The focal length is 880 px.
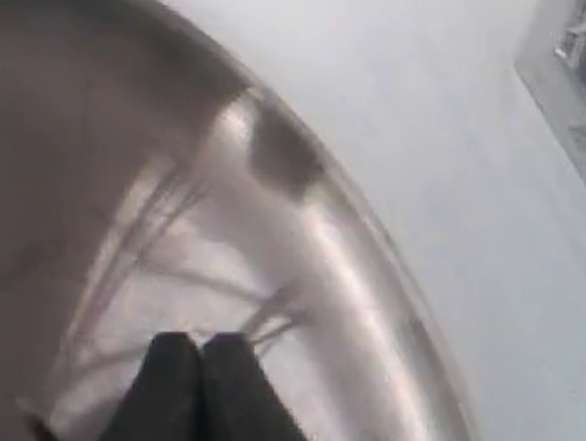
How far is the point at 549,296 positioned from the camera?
309mm

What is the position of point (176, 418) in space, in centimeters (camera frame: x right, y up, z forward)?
(-1.2, -2.0, 9.2)

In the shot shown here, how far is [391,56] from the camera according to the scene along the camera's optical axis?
0.919 ft

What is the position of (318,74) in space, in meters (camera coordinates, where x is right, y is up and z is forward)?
(0.007, 0.041, 0.248)

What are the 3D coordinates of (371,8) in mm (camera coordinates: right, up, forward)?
(25, 67, 280)

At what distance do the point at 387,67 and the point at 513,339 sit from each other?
3.61 inches

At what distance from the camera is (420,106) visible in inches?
11.19

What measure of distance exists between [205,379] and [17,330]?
6.1 centimetres

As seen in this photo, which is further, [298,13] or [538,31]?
[538,31]

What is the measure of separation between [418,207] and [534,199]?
0.08 m

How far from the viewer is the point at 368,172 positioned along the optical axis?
0.25 meters

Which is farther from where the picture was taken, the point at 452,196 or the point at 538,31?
the point at 538,31

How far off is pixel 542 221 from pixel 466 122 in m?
0.05

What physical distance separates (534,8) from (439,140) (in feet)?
0.41

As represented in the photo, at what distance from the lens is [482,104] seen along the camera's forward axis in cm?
31.7

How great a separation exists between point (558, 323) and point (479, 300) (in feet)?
0.15

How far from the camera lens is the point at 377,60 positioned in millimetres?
273

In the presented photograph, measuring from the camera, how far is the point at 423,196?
0.886 ft

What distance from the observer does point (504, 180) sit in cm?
31.2

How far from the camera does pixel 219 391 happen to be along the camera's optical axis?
98 millimetres
